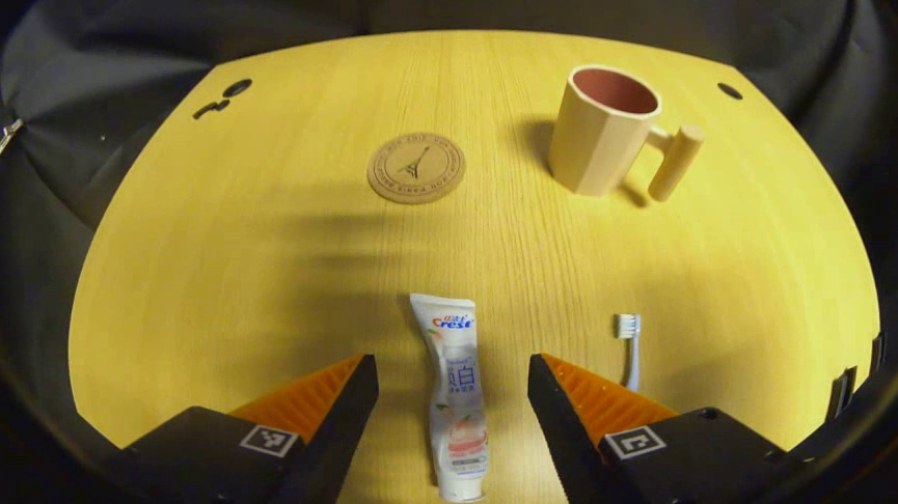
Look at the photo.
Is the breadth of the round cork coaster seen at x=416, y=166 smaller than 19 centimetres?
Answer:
Yes
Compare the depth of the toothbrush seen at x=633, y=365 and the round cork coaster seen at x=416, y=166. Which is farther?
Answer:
The round cork coaster
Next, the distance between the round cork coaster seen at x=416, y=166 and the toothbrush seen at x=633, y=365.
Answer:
26.7 centimetres
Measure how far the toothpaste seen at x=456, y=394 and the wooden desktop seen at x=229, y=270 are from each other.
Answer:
22.2 centimetres
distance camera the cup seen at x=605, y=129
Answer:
22.4 centimetres
